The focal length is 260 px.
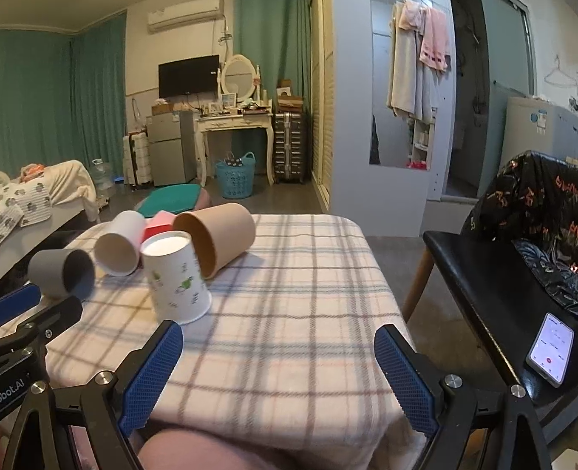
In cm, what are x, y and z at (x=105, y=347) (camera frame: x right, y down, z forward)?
(-19.0, 11.4, 20.3)

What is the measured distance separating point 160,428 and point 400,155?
155.4 centimetres

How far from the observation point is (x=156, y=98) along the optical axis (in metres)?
2.50

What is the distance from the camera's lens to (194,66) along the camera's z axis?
2.32m

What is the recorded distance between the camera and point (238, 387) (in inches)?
7.20

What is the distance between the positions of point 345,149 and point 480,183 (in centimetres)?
103.6

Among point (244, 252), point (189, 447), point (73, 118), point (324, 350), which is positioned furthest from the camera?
point (73, 118)

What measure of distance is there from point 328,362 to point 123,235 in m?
0.29

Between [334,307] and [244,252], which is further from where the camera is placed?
[244,252]

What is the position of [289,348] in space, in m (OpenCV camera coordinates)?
(0.001, 0.102, 0.223)

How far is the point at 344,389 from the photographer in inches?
7.11

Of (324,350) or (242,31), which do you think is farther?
(242,31)

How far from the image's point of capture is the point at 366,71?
112.8 cm

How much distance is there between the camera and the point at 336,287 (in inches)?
12.00

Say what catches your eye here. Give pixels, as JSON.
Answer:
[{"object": "phone", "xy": [550, 348]}, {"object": "black chair", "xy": [505, 281]}]

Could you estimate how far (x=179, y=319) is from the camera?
242 millimetres

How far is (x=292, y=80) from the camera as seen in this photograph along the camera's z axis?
2.46 meters

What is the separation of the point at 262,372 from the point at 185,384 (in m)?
0.07
